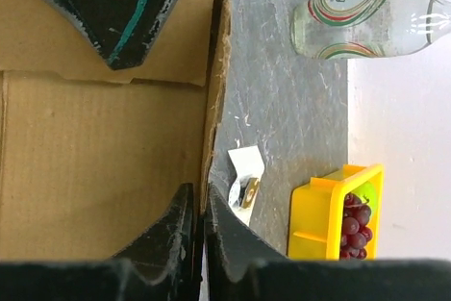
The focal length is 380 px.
Q1. Sliding the camera sideways to get the yellow fruit tray located at (316, 204) out of the shot quickest, which way should it move, left or right?
A1. left

Q2. Dragging the yellow fruit tray located at (316, 204) to the left in the image: toward the centre or away from the centre?
A2. toward the centre

